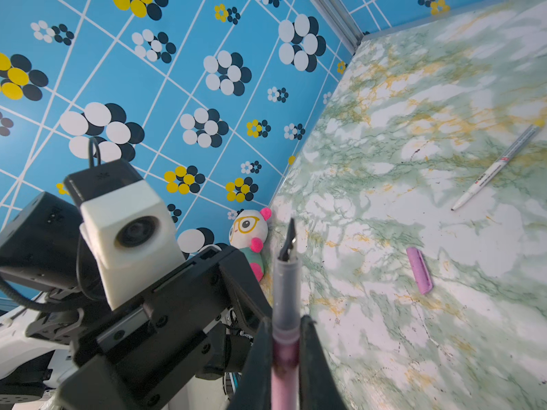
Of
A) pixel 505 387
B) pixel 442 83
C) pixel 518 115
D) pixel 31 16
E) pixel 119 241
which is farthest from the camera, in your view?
pixel 31 16

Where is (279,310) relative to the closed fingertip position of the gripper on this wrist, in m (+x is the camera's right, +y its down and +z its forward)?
(0.000, -0.012, -0.012)

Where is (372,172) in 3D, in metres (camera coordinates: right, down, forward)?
(0.187, -0.058, 0.424)

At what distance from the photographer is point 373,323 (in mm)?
329

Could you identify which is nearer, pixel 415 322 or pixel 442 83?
pixel 415 322

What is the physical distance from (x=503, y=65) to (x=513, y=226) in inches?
8.94

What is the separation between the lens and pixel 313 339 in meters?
0.08

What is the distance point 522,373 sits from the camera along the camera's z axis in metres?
0.21

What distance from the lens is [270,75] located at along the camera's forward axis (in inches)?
24.18

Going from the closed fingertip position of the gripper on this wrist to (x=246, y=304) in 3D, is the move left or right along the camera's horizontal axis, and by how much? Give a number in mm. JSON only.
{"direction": "left", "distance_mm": 21}

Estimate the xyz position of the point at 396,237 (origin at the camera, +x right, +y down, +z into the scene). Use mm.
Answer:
(189, 47, 346)

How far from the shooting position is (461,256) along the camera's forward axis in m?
0.28

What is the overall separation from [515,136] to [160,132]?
650mm

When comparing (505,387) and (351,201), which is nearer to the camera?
(505,387)

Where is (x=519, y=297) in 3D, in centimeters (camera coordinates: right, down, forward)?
(25.0, 8.8, 22.5)

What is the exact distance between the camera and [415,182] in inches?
13.85

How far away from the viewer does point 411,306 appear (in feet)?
0.98

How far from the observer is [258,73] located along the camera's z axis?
0.60 metres

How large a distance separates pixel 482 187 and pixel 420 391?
242 millimetres

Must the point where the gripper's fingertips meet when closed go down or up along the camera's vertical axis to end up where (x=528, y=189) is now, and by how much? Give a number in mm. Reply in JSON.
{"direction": "up", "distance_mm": 65}

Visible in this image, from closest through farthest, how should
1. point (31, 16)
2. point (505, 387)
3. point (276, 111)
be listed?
point (505, 387) → point (31, 16) → point (276, 111)

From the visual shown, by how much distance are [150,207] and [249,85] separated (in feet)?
1.87

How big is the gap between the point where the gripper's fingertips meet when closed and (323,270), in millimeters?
359

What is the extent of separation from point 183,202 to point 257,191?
0.22m

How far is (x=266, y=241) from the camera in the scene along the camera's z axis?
0.62 meters

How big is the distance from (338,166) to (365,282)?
0.791 feet

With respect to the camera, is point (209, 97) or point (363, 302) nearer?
point (363, 302)
